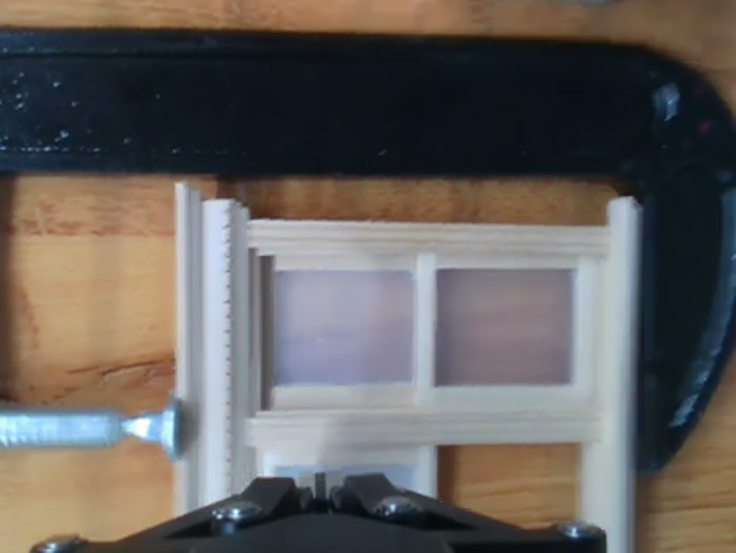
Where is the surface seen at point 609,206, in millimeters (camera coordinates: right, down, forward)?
(79, -23, 272)

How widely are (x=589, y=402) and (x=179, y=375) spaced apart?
13.6 centimetres

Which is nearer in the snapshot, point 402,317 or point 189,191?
point 189,191

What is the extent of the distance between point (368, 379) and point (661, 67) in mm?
142

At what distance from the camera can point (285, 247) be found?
263 mm

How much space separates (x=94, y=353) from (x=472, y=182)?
0.14m

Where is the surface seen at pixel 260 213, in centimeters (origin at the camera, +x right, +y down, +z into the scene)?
(-3.6, -2.1, 27.2)

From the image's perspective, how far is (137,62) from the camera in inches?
9.85

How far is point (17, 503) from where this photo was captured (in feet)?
0.89

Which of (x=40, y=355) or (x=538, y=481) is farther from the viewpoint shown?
(x=538, y=481)

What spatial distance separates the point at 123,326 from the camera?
0.885 ft

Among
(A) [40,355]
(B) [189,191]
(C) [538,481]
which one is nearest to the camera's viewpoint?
(B) [189,191]

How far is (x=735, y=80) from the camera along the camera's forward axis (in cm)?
28.9

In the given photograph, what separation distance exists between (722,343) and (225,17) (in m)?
0.20

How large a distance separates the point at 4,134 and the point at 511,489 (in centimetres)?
20.7

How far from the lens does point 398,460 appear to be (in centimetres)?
27.6

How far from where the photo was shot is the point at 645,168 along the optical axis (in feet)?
0.89

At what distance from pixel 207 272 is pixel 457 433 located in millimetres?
99

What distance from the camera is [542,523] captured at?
11.62 inches

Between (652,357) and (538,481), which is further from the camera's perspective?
(538,481)

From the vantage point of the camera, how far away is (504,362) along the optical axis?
0.28 metres

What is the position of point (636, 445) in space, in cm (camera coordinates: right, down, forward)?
(8.9, 5.6, 27.5)

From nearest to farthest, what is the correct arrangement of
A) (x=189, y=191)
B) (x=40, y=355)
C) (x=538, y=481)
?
1. (x=189, y=191)
2. (x=40, y=355)
3. (x=538, y=481)
